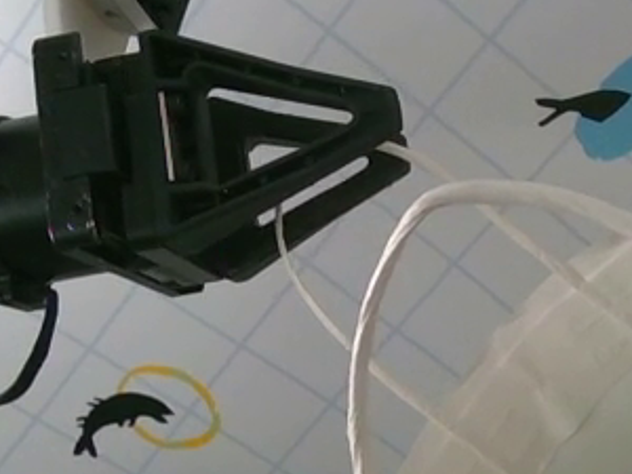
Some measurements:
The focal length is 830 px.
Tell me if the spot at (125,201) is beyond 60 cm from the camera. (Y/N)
N

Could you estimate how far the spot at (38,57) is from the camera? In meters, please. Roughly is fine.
0.25

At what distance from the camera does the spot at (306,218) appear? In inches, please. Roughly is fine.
12

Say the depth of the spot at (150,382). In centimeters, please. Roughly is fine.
62

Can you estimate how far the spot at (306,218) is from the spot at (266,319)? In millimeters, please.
301

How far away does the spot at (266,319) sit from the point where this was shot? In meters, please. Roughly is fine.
0.59

